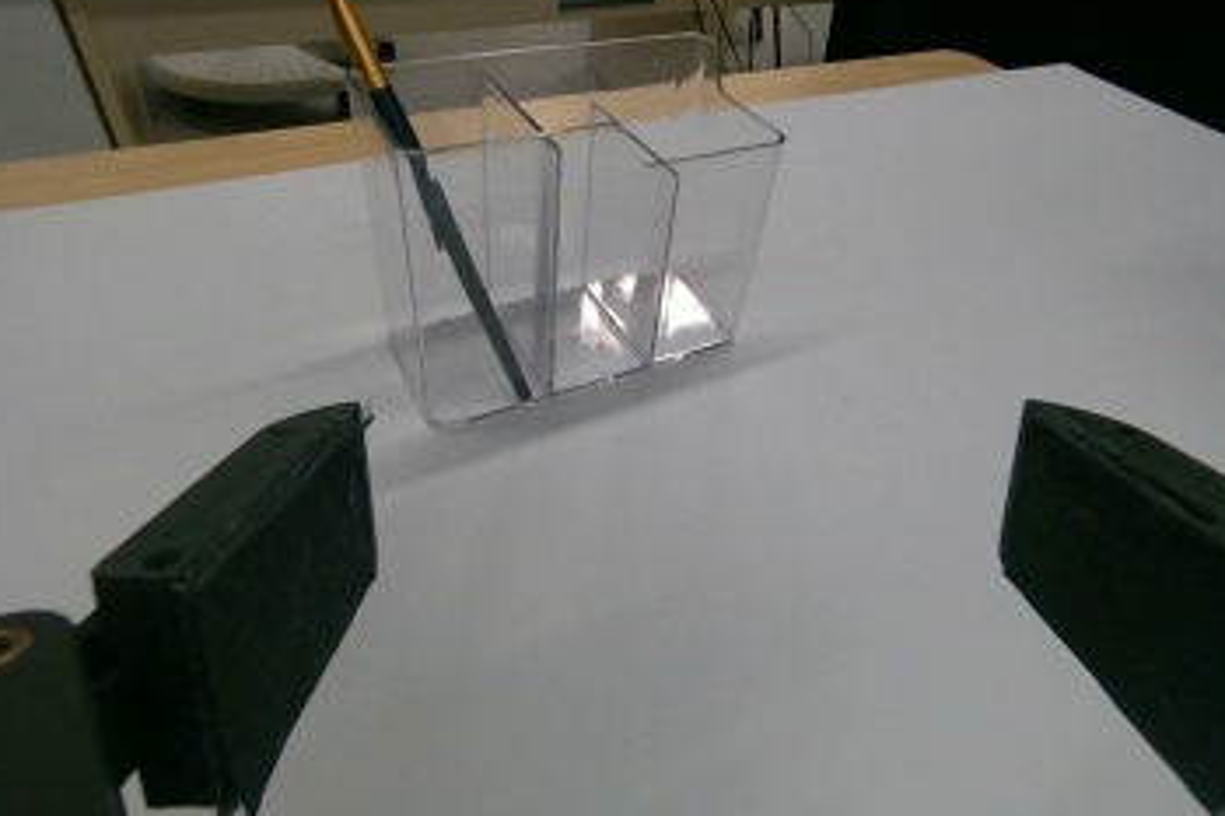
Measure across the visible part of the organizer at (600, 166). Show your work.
Actual size: about 11.5 cm
Edge pixels: (556, 47), (607, 379)
Size in the image = sqrt((607 - 556)^2 + (379 - 47)^2) = 336 px
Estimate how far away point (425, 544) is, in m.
0.22
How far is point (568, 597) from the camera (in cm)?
21.5
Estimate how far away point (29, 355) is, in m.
0.27
